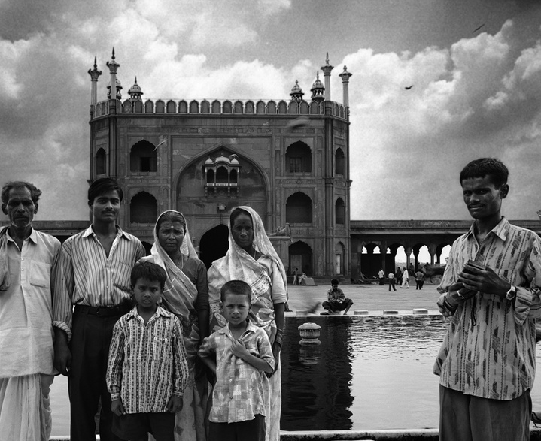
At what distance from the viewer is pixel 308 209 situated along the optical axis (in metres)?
34.0

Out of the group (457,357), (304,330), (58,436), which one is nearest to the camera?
(457,357)

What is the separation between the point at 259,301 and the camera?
3.24 m

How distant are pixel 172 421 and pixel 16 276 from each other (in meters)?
1.03

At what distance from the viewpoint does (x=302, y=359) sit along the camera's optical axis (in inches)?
319

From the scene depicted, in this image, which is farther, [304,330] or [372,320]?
[372,320]

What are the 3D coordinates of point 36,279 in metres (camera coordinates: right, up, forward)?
(-1.13, -0.28, 3.13)

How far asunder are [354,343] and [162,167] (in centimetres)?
2420

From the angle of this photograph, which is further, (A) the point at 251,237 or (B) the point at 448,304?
(A) the point at 251,237

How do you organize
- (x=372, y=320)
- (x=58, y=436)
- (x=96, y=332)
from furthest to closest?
(x=372, y=320) → (x=58, y=436) → (x=96, y=332)

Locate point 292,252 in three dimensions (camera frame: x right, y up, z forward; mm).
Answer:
(1057, -1599, 33420)

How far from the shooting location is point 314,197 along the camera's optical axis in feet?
110

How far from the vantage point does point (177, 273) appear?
3193 mm

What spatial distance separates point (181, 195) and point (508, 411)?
30.9 metres

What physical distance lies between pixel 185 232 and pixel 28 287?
0.80 m

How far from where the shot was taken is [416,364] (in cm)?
761

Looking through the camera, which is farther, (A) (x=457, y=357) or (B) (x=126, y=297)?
(B) (x=126, y=297)

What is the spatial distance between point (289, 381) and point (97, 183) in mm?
3967

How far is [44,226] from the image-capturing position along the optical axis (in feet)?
109

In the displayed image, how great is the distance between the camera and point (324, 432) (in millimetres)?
4117

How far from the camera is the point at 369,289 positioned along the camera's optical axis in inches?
1113

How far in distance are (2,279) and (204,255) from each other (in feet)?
78.2

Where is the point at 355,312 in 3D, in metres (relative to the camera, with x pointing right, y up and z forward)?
(1.91, -2.09, 15.18)
